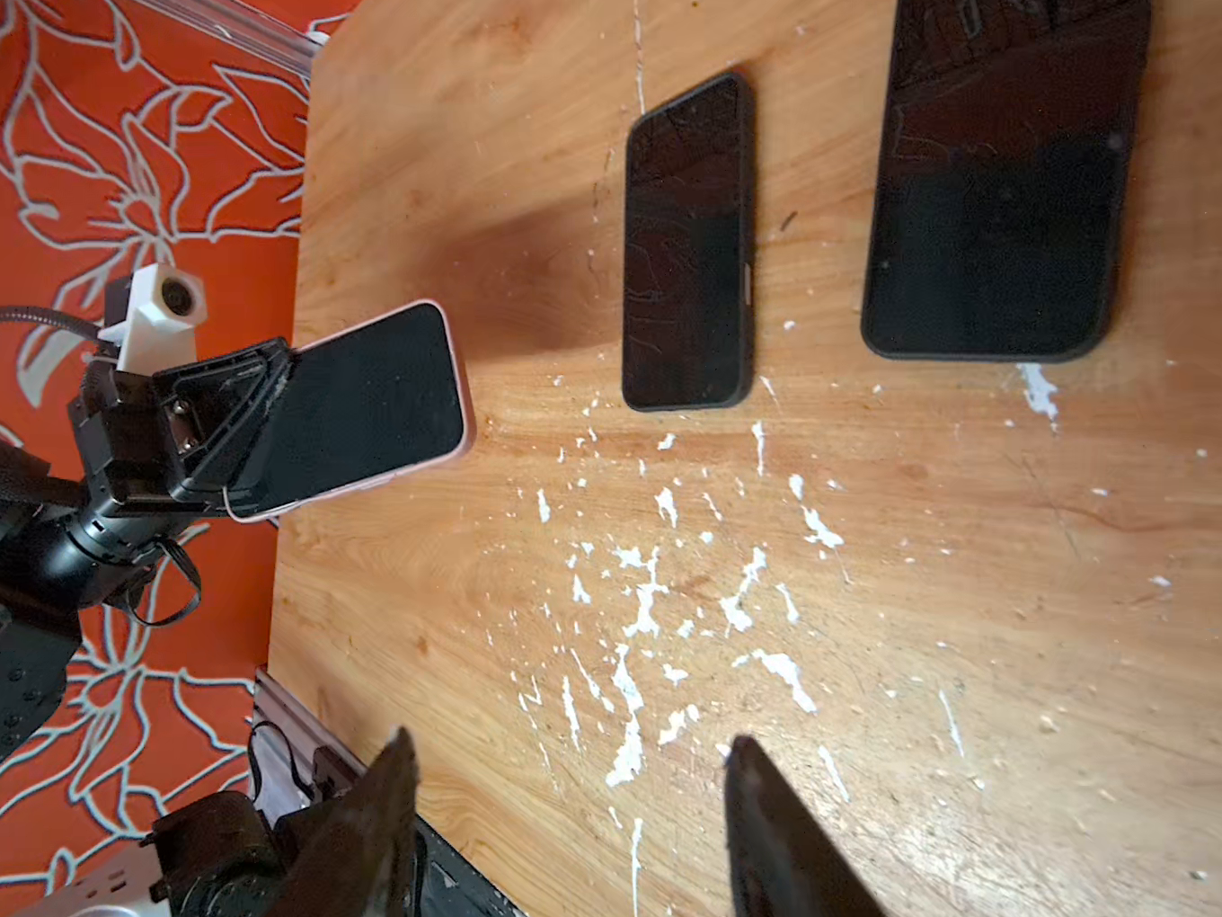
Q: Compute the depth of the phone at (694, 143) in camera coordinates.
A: 0.300 metres
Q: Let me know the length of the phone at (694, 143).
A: 0.149 metres
